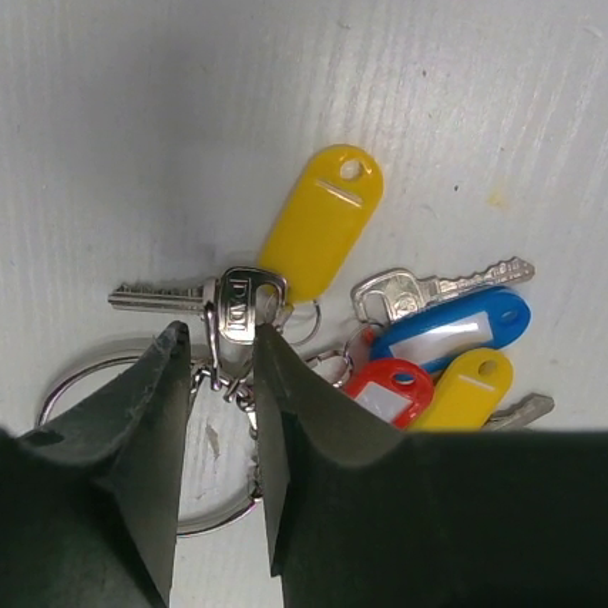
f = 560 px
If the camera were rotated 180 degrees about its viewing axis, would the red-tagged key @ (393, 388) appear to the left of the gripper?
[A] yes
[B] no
[A] yes
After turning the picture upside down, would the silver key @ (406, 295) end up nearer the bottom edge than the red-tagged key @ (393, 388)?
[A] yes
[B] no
[A] yes
